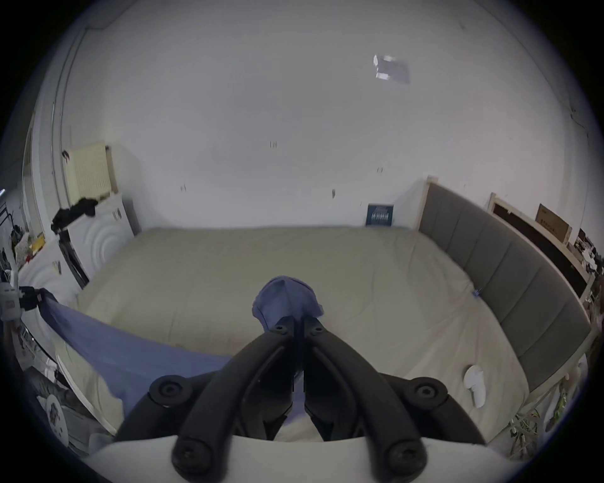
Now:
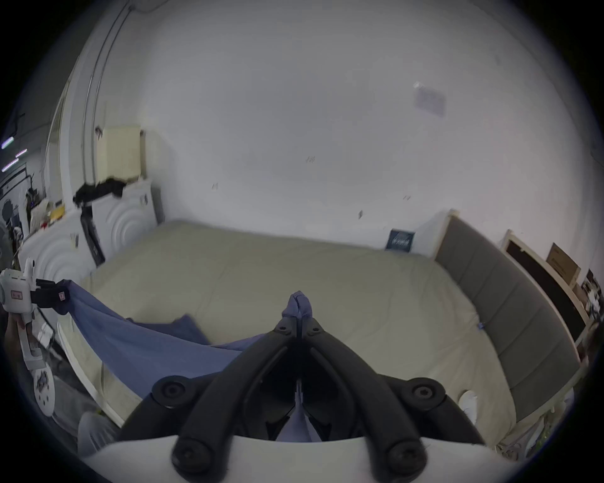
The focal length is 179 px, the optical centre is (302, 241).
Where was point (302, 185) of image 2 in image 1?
[269, 173]
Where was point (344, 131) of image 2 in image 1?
[305, 111]
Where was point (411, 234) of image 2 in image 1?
[390, 207]
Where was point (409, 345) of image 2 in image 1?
[400, 322]
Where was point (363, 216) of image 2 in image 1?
[336, 194]
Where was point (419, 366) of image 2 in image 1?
[414, 343]
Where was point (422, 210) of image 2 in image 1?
[398, 181]
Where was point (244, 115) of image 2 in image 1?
[203, 111]
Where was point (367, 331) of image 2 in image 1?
[352, 313]
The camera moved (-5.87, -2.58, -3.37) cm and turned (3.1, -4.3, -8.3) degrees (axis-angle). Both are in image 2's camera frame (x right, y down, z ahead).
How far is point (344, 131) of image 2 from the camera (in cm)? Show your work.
Match in image 1: (305, 111)
Lens distortion: too large to triangulate
Depth ≈ 85.4 cm
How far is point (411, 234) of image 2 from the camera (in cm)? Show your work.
Match in image 1: (390, 207)
Lens distortion: too large to triangulate
Depth ≈ 104.2 cm
